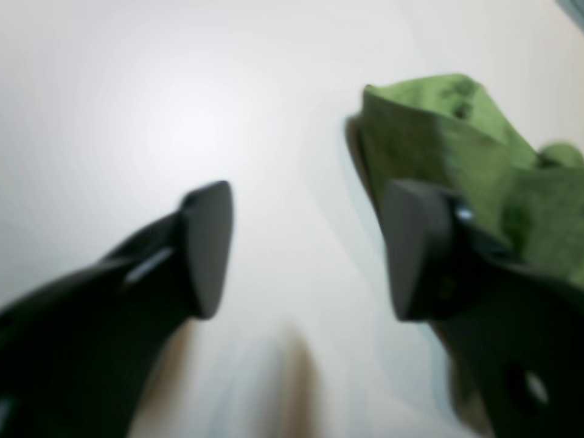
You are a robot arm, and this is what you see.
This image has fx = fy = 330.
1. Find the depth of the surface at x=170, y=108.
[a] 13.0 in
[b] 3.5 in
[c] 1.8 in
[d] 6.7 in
d
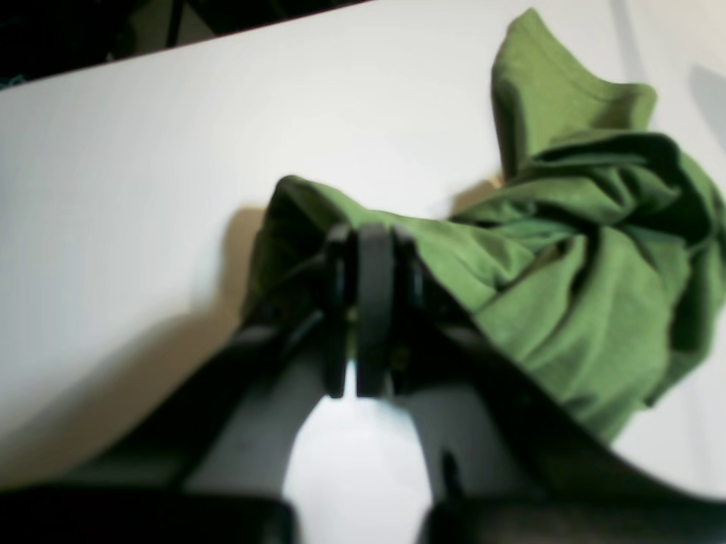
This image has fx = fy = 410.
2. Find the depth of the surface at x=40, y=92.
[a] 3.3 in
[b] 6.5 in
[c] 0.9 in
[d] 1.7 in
b
